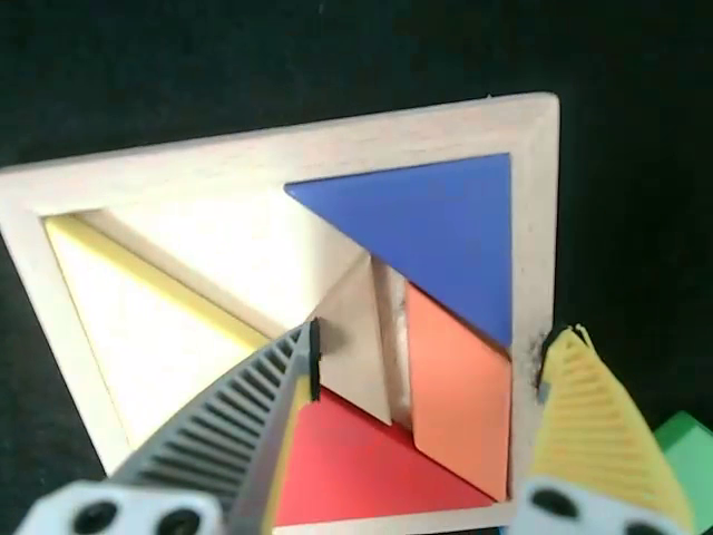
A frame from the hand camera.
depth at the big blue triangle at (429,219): 112 millimeters
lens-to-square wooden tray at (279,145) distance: 107 millimeters
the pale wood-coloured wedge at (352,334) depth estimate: 125 millimeters
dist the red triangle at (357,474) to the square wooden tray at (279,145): 91 millimeters
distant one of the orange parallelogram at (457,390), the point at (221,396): The orange parallelogram at (457,390)
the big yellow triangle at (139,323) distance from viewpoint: 124 millimeters
